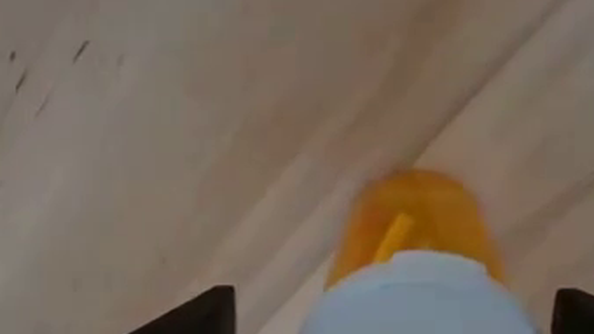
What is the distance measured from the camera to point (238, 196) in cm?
15.9

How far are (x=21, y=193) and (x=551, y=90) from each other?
148mm

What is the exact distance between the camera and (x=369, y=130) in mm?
147

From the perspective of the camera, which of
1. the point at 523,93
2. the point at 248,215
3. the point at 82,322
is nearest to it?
the point at 523,93

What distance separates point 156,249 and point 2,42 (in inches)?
2.64

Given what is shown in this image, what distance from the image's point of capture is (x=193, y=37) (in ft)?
0.487

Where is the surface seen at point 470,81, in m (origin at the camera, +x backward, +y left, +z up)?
(-0.139, -0.043, 0.021)

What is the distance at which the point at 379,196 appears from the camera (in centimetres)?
14.4

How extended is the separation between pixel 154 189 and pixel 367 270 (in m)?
0.091

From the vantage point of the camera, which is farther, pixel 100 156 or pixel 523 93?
pixel 100 156

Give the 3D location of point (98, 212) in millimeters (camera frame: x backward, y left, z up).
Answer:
(-169, 57, -13)

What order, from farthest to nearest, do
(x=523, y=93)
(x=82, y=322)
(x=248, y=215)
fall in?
(x=82, y=322)
(x=248, y=215)
(x=523, y=93)

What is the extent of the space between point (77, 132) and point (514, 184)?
0.389 ft

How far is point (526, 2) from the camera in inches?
5.17

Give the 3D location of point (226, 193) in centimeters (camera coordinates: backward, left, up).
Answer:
(-16.0, 1.9, -0.8)

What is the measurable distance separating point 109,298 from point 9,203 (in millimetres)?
39

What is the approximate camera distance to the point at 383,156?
14.8 centimetres

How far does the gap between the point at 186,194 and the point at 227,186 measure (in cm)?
1.3

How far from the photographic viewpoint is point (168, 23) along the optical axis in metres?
0.149

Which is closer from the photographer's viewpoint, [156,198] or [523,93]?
[523,93]

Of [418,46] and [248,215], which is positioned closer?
[418,46]

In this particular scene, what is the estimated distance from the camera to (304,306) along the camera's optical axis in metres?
0.166

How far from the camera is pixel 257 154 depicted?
155 millimetres
